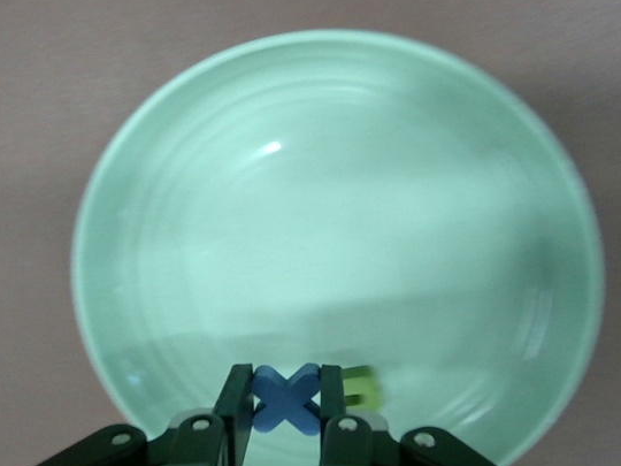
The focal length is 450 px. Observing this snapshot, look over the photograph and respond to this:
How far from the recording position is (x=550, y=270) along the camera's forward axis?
0.552 feet

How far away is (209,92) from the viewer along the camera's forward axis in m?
0.162

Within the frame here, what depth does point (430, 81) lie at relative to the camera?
0.499 feet

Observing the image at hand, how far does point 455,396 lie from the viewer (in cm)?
19.5

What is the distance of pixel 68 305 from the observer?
0.685ft

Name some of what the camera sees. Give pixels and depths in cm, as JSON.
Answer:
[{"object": "green plate", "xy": [332, 188], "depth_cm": 17.9}, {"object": "green lowercase letter", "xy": [363, 386], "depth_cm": 19.2}]

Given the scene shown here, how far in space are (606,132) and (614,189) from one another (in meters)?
0.023

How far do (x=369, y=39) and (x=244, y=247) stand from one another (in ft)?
0.311

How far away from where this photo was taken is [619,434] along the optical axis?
20.3cm

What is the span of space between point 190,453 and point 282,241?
99 mm

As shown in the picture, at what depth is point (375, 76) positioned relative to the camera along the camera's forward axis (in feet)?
0.522

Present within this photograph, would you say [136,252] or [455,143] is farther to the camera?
[136,252]

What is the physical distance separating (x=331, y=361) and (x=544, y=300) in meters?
0.091

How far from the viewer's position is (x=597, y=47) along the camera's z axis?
0.163 metres

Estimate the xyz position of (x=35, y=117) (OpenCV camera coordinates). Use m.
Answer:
(-0.116, -0.048, 0.187)

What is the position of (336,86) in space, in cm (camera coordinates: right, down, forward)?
(1.0, -5.4, 16.6)

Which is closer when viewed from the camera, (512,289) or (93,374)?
(512,289)

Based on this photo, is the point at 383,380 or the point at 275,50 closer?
the point at 275,50
